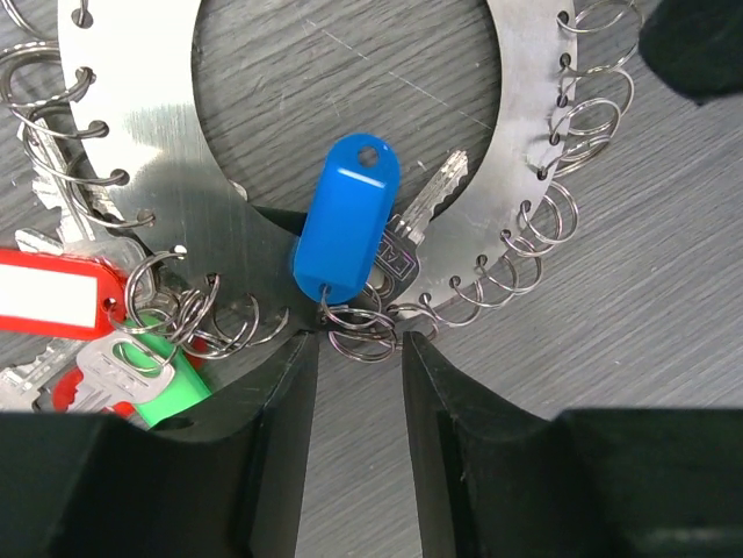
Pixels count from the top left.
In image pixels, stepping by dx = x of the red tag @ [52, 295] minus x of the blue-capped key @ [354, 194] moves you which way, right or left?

left

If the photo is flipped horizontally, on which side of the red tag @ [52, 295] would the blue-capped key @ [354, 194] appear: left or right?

left

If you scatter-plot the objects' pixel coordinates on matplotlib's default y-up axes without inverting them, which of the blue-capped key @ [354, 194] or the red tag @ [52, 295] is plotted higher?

the red tag

